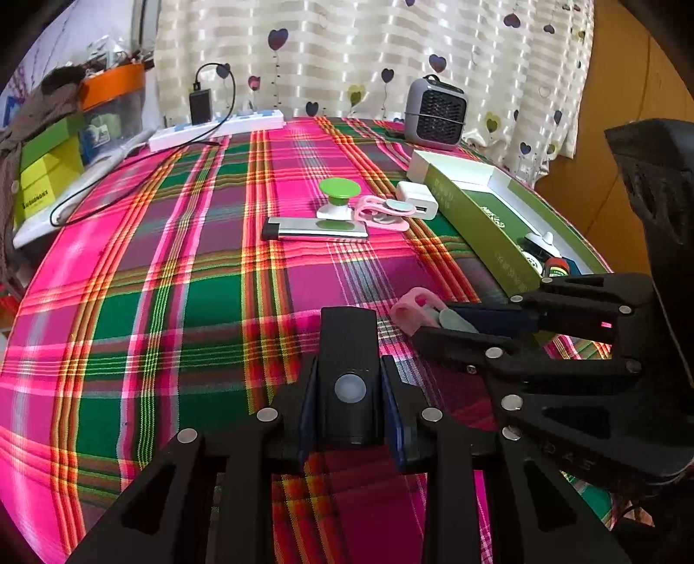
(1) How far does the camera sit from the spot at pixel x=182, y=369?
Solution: 4.6 inches
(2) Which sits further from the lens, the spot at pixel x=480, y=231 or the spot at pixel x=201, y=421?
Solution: the spot at pixel x=480, y=231
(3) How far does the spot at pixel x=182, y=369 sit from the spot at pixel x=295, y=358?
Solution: 2.4 inches
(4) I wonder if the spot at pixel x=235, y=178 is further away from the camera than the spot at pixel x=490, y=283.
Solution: yes
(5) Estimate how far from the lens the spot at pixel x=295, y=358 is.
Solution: 5.2 inches
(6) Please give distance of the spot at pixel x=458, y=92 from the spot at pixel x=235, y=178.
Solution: 15.9 inches
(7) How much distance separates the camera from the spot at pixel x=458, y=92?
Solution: 13.4 inches
